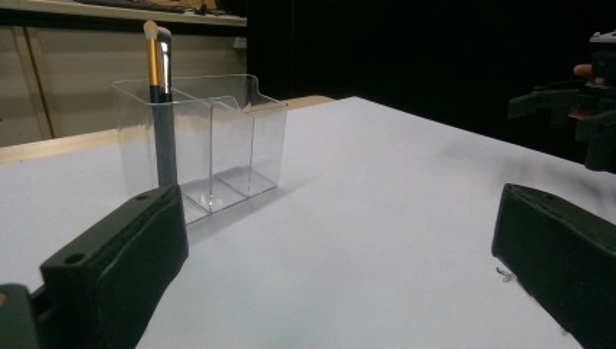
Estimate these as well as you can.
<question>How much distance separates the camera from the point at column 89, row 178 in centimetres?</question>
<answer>28.8 centimeters.</answer>
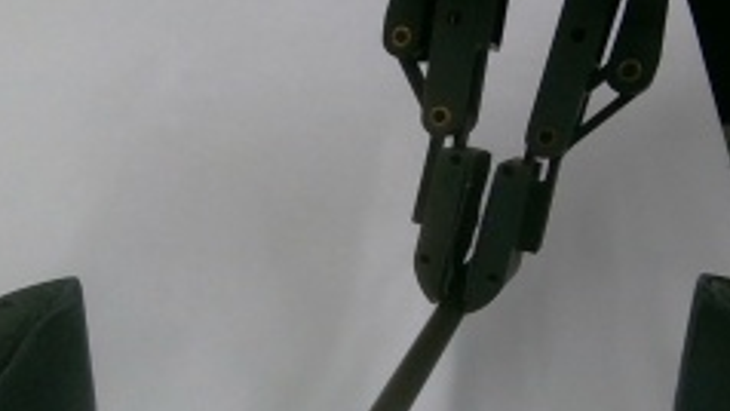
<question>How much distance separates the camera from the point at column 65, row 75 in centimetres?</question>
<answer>37.0 centimeters.</answer>
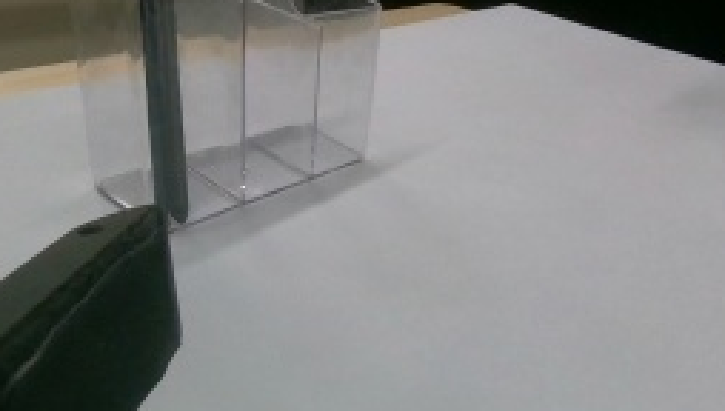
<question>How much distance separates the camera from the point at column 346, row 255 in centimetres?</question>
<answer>26.7 centimeters.</answer>
